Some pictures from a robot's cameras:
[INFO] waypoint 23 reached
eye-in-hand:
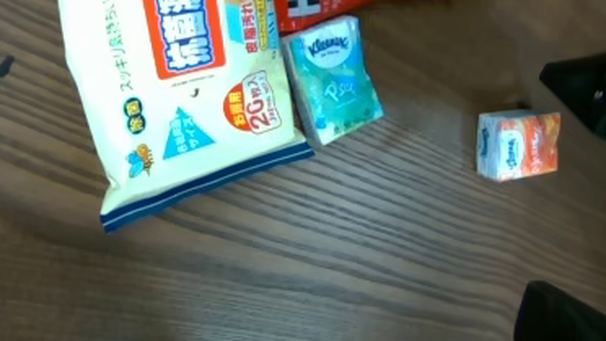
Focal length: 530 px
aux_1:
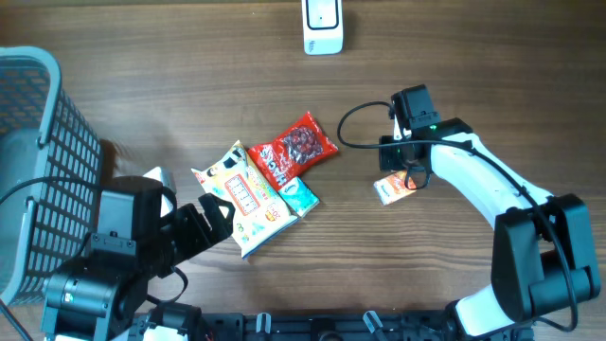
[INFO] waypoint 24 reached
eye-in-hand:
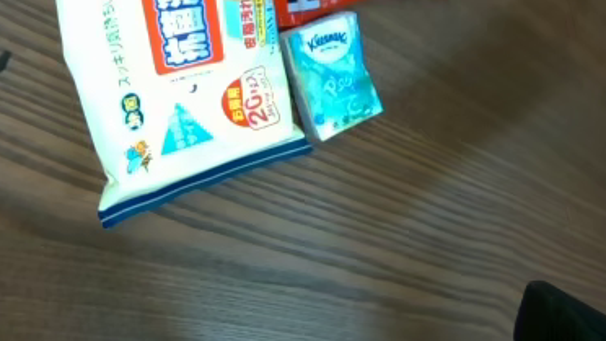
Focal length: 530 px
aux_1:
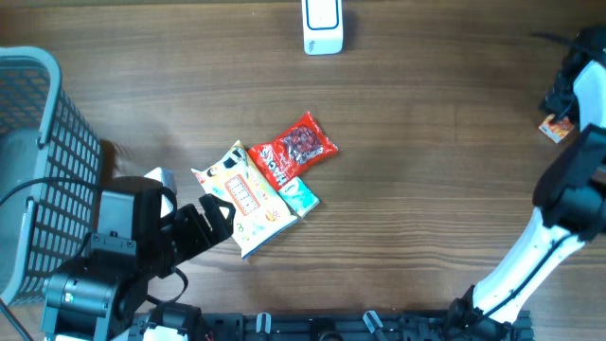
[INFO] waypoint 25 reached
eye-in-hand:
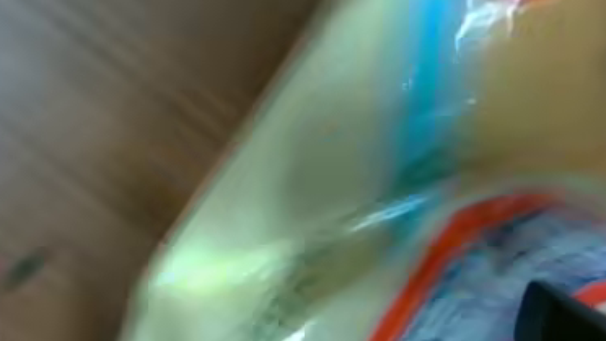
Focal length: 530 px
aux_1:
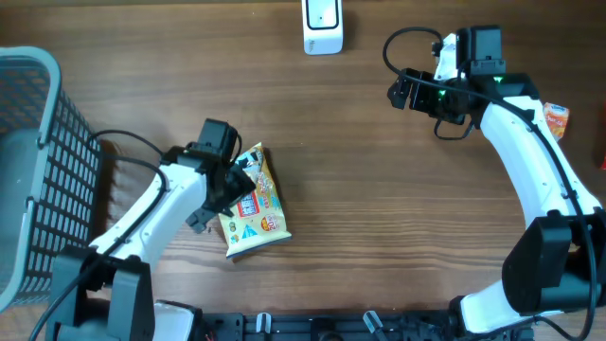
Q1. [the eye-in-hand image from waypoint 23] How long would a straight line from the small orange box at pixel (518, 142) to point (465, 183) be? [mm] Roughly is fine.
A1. 54 mm

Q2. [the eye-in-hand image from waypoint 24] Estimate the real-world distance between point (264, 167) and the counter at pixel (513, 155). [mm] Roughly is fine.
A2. 248 mm

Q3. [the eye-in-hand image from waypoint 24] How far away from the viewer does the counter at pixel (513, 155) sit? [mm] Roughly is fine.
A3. 486 mm

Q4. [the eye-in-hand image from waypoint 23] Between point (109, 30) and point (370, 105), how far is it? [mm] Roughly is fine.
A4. 173 mm

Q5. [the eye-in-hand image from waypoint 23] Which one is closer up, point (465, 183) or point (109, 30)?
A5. point (109, 30)

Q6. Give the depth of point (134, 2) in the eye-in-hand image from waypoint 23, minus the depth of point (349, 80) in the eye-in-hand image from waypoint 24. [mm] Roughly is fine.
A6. -79 mm

